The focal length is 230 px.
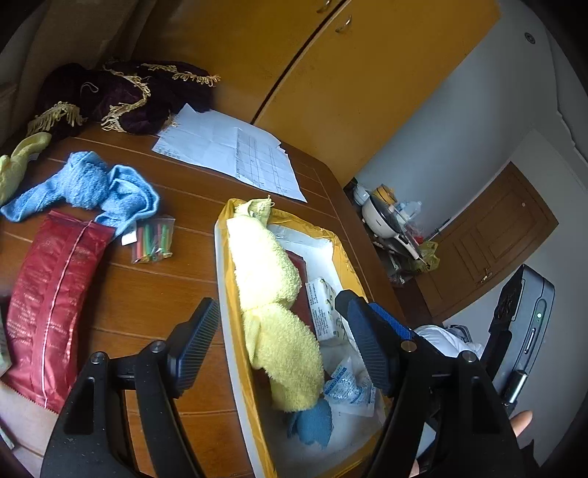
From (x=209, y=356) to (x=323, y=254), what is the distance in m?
0.221

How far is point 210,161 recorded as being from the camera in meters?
0.343

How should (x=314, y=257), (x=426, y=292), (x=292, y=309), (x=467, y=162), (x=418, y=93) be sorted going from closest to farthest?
(x=292, y=309)
(x=314, y=257)
(x=418, y=93)
(x=467, y=162)
(x=426, y=292)

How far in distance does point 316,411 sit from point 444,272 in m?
2.759

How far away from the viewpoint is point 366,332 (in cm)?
8.7

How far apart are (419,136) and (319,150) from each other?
1.137m

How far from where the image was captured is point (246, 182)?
362 millimetres

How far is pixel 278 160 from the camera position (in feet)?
1.620

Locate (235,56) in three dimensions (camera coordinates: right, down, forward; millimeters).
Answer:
(-114, -447, 403)

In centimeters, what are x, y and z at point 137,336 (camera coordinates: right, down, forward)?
(-11.6, 7.7, 14.3)

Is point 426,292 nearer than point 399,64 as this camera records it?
No

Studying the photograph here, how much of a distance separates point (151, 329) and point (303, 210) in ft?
1.071

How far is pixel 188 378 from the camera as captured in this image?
68 millimetres

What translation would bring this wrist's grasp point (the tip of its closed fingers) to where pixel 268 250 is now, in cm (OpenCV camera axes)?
(-1.1, -2.7, 4.9)

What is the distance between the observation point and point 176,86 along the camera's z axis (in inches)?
13.54

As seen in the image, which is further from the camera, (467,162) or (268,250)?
(467,162)

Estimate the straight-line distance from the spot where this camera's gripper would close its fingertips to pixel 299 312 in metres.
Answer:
0.103

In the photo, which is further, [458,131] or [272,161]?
[458,131]

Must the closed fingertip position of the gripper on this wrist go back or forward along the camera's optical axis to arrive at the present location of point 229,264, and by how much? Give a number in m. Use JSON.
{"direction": "forward", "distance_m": 0.052}

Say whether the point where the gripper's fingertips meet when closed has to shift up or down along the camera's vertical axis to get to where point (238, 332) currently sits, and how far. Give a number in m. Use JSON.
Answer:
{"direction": "down", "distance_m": 0.030}

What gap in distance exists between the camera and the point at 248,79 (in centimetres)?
46.1

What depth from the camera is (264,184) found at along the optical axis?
1.284 feet

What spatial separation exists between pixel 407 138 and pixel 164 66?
1511 millimetres

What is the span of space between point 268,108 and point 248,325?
55.6 cm

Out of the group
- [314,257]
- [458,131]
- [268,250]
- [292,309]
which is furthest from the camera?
[458,131]

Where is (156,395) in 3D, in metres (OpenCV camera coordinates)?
(-0.038, 0.046, 0.048)

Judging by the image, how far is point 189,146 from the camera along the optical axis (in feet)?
1.115
